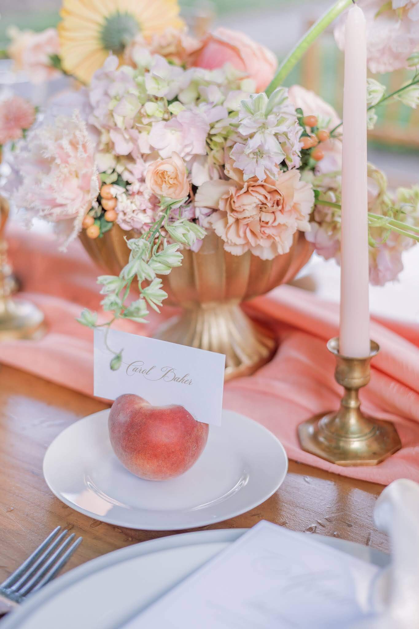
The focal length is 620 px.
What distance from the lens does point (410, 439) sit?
62 cm

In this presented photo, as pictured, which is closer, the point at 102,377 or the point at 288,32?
the point at 102,377

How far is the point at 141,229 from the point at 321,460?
280 mm

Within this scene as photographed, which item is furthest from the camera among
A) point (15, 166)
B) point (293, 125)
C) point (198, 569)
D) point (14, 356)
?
point (14, 356)

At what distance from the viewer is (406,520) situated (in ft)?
1.16

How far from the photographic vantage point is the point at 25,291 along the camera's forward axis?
105 cm

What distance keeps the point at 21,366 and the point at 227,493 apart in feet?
1.25

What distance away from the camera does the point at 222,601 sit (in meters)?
0.35

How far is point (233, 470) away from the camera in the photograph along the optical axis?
1.73ft

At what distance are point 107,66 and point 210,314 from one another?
30 centimetres

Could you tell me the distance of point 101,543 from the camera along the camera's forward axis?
476 millimetres

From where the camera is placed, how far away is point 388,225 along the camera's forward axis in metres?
0.56

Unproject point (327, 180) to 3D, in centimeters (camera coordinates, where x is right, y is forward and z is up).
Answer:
(12, 62, 13)

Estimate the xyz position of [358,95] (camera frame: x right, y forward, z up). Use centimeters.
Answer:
(12, 52, 18)

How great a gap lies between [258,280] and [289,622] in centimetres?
39

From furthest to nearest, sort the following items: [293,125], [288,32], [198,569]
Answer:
1. [288,32]
2. [293,125]
3. [198,569]

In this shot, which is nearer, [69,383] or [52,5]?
[69,383]

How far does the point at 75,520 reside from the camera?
1.65ft

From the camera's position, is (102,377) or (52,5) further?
(52,5)

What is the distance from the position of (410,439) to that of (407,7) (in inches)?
16.0

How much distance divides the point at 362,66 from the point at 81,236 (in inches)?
13.4

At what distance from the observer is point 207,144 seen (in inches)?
22.8

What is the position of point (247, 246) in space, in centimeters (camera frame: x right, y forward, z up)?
(4, 58, 6)
